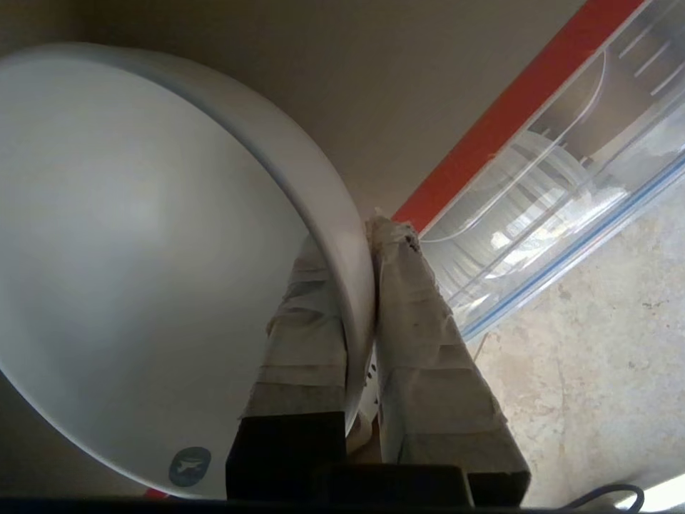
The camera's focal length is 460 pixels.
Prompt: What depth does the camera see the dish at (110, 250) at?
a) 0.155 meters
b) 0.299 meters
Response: a

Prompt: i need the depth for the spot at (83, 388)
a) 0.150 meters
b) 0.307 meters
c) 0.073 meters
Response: a

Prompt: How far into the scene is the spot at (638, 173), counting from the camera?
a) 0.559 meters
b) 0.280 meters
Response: b

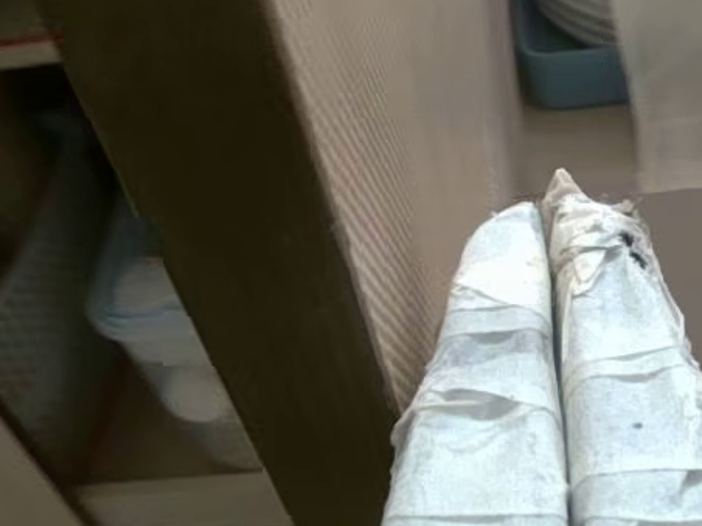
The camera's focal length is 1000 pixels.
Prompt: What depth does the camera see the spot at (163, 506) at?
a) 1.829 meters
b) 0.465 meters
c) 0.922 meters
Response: c

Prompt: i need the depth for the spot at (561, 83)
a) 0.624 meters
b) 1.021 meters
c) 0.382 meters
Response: a

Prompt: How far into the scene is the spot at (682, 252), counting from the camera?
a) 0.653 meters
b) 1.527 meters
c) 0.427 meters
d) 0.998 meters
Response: a

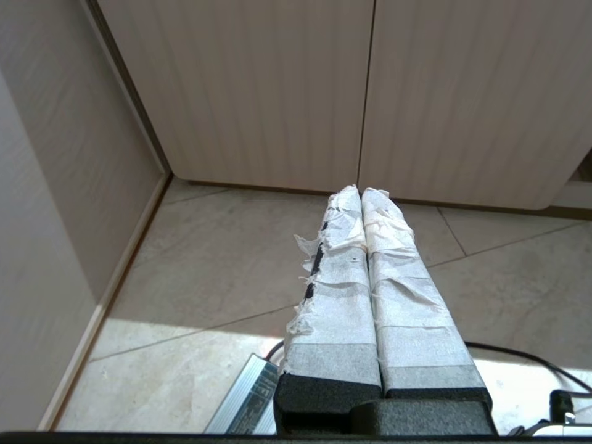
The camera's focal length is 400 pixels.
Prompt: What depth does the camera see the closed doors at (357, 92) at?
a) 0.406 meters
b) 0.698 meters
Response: b

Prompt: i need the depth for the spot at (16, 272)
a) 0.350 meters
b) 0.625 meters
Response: b

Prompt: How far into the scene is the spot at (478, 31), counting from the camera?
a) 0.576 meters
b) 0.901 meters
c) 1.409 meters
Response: a

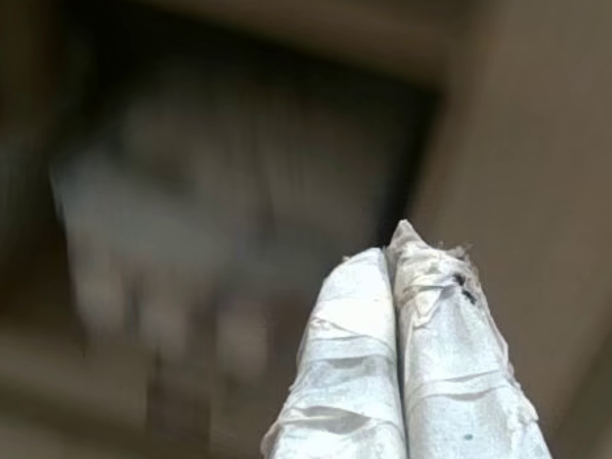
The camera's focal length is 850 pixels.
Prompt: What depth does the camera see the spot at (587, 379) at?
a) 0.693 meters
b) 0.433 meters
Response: a

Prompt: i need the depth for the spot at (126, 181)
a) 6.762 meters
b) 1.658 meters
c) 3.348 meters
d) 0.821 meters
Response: d

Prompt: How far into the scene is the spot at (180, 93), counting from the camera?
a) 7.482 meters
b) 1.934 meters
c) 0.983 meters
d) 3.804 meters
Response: c

